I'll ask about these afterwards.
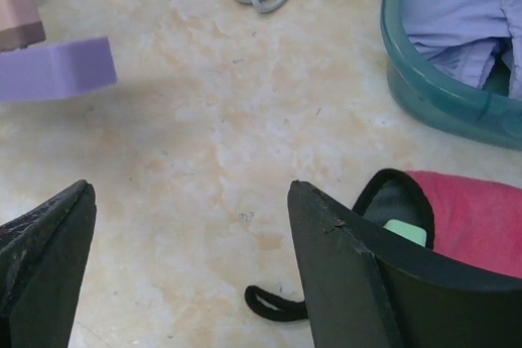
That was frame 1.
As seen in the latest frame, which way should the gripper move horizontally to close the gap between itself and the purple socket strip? Left.
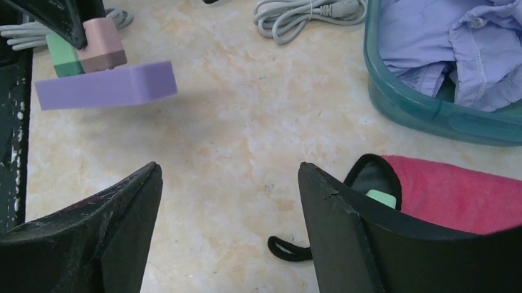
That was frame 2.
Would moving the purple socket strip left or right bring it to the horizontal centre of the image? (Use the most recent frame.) Right.
